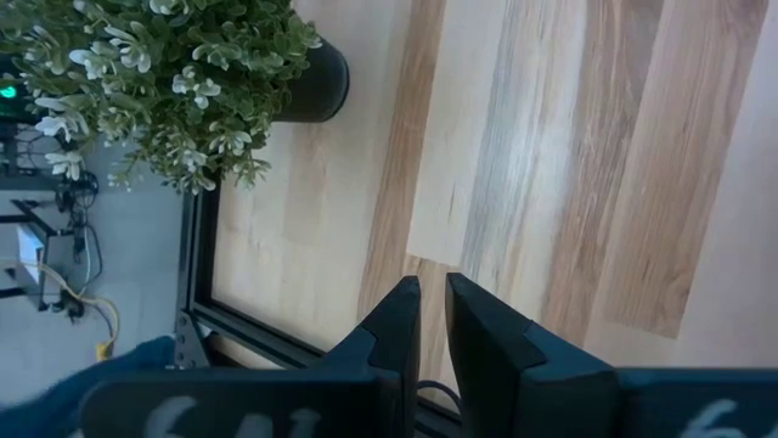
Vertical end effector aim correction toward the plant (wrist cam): up
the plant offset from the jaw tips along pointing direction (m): 0.067
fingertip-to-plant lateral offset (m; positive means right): -0.124
